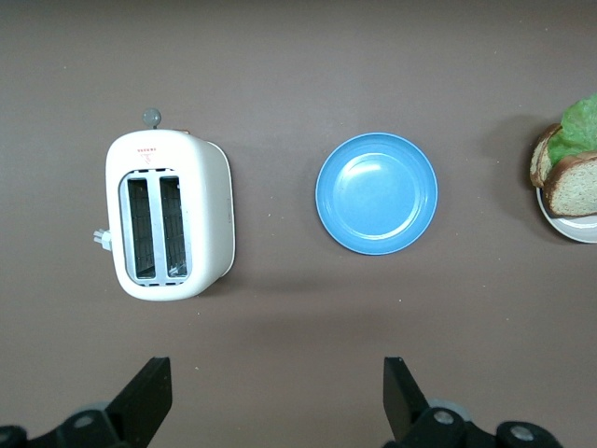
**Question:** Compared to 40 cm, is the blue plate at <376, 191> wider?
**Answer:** no

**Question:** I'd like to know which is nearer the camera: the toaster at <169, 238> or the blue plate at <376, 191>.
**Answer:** toaster

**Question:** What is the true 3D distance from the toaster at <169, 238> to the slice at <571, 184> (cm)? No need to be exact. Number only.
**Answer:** 59

